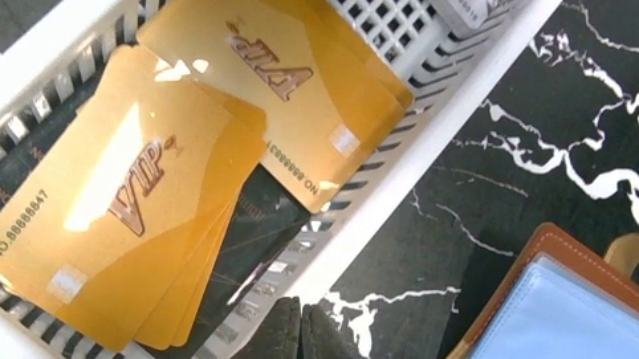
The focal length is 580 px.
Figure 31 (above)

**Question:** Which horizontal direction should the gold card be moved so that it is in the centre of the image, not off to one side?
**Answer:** right

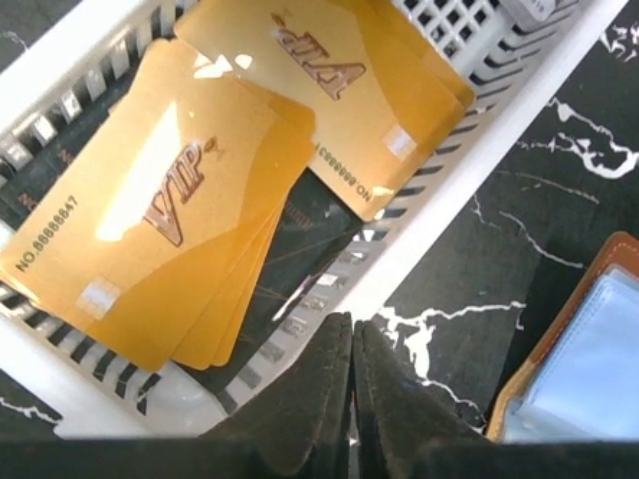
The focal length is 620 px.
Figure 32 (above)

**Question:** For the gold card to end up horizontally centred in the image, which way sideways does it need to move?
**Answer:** right

